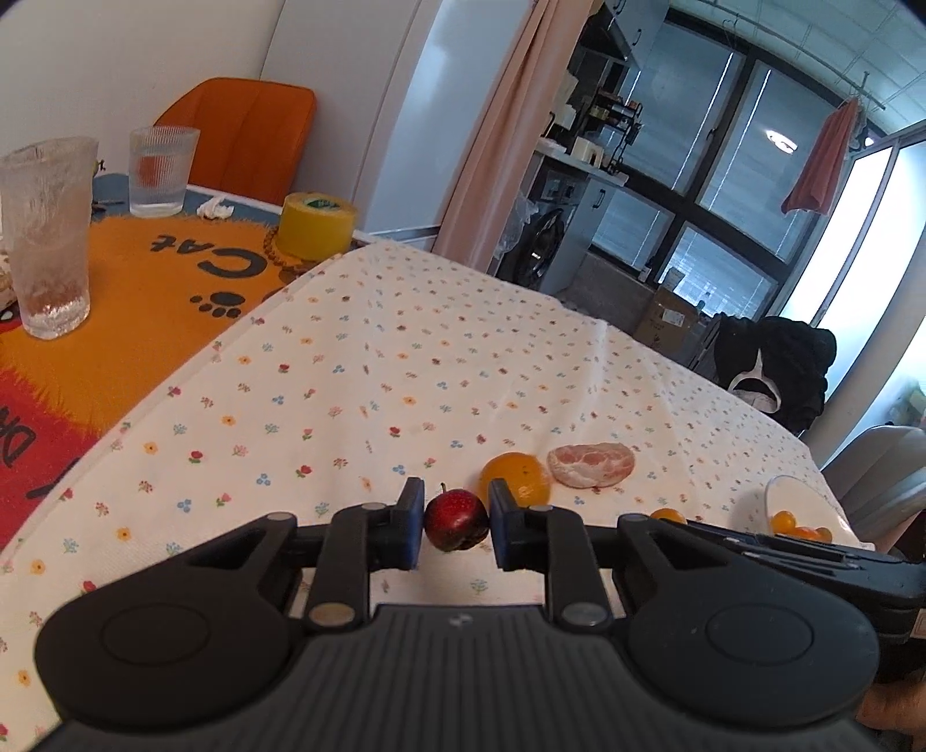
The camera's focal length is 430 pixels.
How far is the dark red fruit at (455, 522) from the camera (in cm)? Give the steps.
Physical size ≈ 2.0 cm
Endpoints: (451, 489), (459, 550)
Apparent size = √((459 - 451)² + (550 - 489)²) = 62 px
Distance from the camera = focal length × physical size / apparent size = 430 × 2.0 / 62 = 13.9 cm
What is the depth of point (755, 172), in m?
1.964
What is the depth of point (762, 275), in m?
2.185
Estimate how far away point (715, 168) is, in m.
2.099
